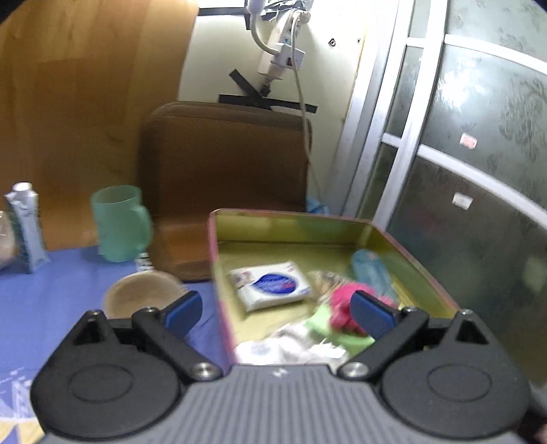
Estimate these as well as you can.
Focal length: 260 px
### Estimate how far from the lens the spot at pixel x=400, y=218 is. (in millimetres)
519 mm

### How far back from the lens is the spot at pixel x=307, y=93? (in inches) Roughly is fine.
20 in

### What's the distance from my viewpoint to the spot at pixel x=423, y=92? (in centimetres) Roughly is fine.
42 cm

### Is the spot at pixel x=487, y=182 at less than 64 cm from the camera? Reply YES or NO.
YES

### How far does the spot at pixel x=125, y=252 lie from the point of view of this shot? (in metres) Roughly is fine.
0.33 m

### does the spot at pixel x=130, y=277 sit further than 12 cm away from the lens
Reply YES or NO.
YES

